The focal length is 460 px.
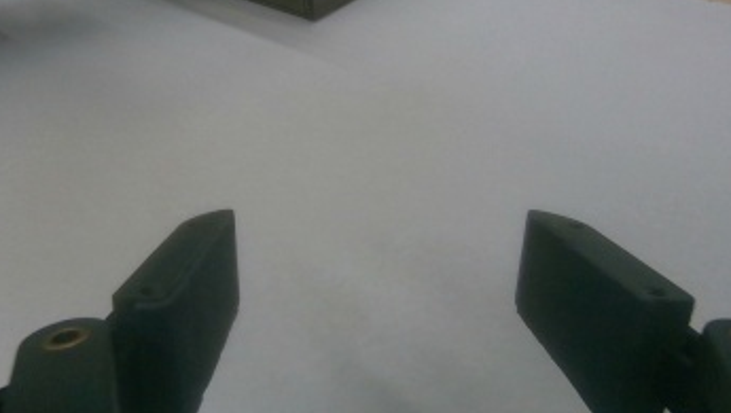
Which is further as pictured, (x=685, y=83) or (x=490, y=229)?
(x=685, y=83)

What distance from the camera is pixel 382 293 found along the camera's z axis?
19.4 centimetres

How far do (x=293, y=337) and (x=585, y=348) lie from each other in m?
0.12

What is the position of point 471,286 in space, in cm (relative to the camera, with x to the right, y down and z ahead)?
(4.4, 3.4, 19.7)

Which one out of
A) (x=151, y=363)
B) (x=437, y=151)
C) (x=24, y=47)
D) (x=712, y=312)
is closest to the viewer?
(x=151, y=363)

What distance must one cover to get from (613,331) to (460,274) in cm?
12.4

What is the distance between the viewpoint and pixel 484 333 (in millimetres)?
183

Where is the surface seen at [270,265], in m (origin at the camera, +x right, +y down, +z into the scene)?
(-0.043, 0.026, 0.202)

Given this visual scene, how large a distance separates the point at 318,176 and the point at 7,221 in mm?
156

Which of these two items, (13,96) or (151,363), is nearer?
(151,363)

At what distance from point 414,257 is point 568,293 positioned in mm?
120

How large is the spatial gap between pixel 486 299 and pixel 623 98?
18.0cm

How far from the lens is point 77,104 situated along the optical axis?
28.0cm

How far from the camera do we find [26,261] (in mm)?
199

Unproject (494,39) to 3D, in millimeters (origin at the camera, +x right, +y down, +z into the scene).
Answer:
(93, -121, 339)

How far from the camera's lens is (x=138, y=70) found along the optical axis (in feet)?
1.01

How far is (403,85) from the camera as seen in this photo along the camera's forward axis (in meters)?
0.30

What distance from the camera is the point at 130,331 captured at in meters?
0.07

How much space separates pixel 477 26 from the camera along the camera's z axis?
351 millimetres

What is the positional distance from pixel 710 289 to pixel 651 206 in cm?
4.7

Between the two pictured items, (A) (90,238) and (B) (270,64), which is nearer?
(A) (90,238)

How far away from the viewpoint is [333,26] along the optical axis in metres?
0.35

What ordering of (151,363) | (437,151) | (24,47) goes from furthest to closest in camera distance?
(24,47)
(437,151)
(151,363)
